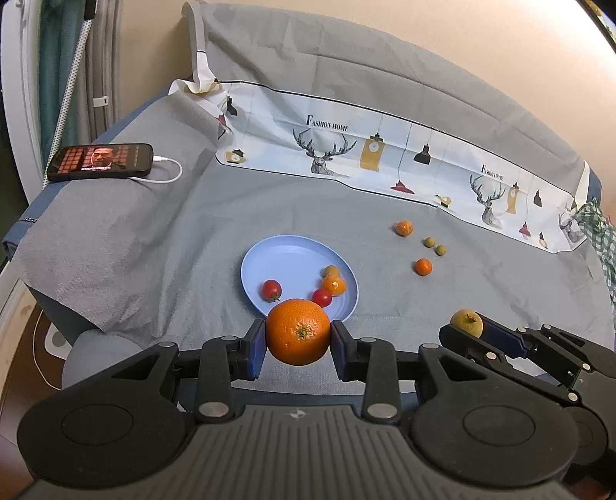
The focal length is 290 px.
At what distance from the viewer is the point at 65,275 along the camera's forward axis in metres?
0.214

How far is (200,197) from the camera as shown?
0.556m

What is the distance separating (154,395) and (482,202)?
105.0cm

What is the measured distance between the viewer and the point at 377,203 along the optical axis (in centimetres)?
70.3

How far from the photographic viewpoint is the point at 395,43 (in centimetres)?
59.8

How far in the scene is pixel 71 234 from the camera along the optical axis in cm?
23.8

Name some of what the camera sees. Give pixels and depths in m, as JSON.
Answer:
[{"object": "blue plate", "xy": [285, 257], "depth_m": 0.497}, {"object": "pear", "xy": [466, 323], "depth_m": 0.171}, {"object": "small brownish fruit", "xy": [330, 271], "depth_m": 0.484}, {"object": "phone", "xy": [100, 162], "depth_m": 0.304}, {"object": "printed cloth", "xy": [385, 153], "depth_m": 0.784}]

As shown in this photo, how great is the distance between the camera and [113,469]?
34 mm

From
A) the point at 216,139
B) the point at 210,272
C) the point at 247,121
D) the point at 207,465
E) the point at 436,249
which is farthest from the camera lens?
the point at 247,121

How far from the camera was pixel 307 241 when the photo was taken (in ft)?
1.698

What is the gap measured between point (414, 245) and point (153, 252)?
541 mm

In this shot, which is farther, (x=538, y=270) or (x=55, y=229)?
(x=538, y=270)

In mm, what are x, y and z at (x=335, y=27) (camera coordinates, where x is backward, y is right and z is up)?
(-576, 95, 610)

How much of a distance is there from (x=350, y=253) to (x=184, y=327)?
0.342 m

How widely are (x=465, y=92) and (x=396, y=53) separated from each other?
25.1 centimetres

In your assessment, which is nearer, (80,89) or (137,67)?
(80,89)

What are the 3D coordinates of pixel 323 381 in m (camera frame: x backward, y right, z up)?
(-0.369, 0.033, -0.172)

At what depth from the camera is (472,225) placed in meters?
0.775
